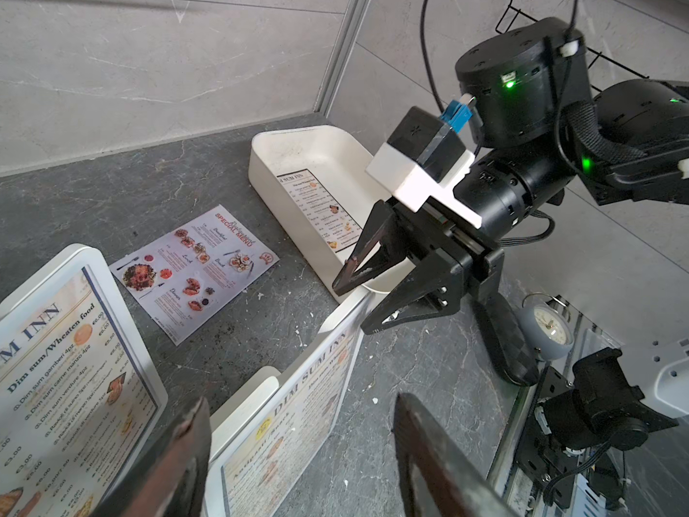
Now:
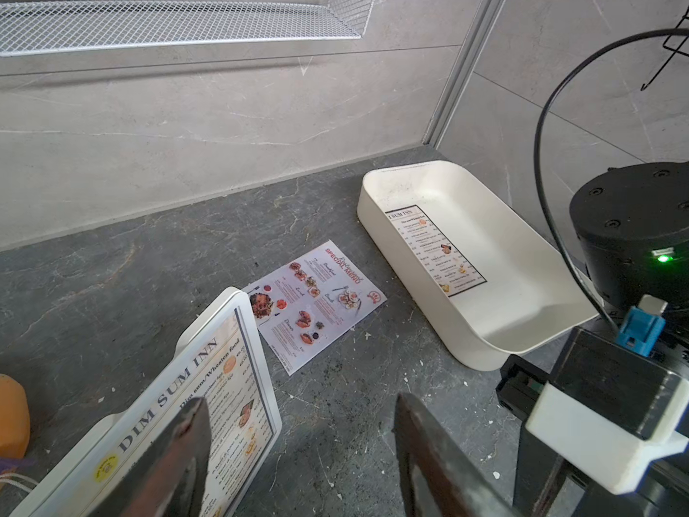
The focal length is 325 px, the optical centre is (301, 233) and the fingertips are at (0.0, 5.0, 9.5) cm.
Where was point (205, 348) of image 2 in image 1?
[40, 316]
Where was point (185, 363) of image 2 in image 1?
[9, 336]
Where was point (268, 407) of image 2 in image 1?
[146, 379]
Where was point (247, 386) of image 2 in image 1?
[113, 358]
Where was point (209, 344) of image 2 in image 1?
[47, 311]
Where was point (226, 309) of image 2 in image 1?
[68, 268]
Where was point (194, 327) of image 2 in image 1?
[20, 292]
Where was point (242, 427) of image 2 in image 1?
[113, 404]
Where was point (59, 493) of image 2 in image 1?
out of view
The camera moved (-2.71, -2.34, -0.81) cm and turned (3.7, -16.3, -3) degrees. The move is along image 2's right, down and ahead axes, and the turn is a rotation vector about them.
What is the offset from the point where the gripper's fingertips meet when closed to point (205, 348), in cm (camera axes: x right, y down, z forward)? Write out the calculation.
In image 1: (40, 316)
Lens distortion: small
Corrected for the turn = (40, 316) rotated by (-3.7, 16.3, 3) degrees = (160, 314)
Disparity in x = 160 - 205 = -45 px
Pixels from centre = 160 - 301 = -141 px
Depth = (focal length × move right - pixels from centre × move ahead) / disparity = (325 × (-2.71) - (-141) × (-0.81)) / (-45) = (-880.75 - 114.21) / (-45) = -994.96 / (-45) = 22.1 cm
Right of the camera ≈ -6.6 cm
Down from the camera ≈ 7.3 cm
Offset = (right, down, depth) - fingertips = (-6.6, 7.3, 22.1) - (0.0, 5.0, 9.5) = (-6.6, 2.3, 12.6) cm
Between the fingers? no
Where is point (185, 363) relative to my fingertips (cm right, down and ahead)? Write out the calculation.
In image 1: (9, 336)
Lens distortion: small
Corrected for the turn = (9, 336) rotated by (-3.7, 16.3, 3) degrees = (137, 328)
Disparity in x = 137 - 185 = -48 px
Pixels from centre = 137 - 301 = -164 px
Depth = (focal length × move right - pixels from centre × move ahead) / disparity = (325 × (-2.71) - (-164) × (-0.81)) / (-48) = (-880.75 - 132.84) / (-48) = -1013.59 / (-48) = 21.1 cm
Right of the camera ≈ -7.5 cm
Down from the camera ≈ 7.9 cm
Offset = (right, down, depth) - fingertips = (-7.5, 7.9, 21.1) - (0.0, 5.0, 9.5) = (-7.5, 2.9, 11.6) cm
Between the fingers? no
